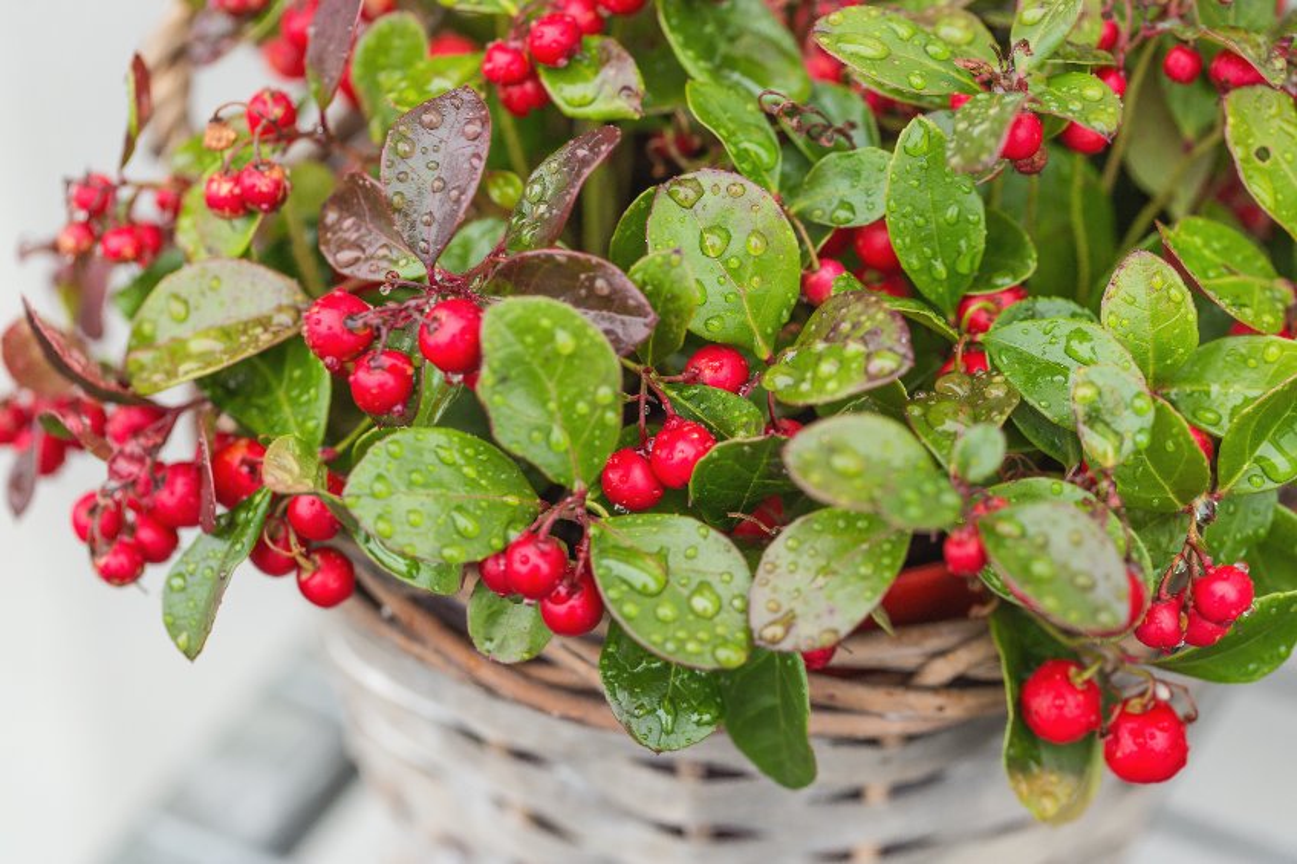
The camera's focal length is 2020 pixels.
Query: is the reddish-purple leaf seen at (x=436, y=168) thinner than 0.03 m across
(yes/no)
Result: yes
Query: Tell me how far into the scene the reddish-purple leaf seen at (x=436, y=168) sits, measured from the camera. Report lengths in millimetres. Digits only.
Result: 261
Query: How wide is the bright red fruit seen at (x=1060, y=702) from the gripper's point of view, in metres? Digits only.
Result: 0.011
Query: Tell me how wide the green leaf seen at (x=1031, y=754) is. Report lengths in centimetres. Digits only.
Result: 1.2
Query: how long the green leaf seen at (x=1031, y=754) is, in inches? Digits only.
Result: 1.2
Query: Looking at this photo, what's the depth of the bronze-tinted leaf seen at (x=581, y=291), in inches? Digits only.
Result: 9.8
